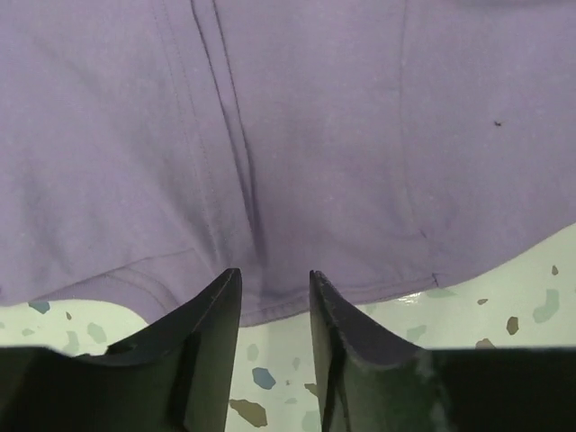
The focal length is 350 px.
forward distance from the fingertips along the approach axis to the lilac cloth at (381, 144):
6.2 cm
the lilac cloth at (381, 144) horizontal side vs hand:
right
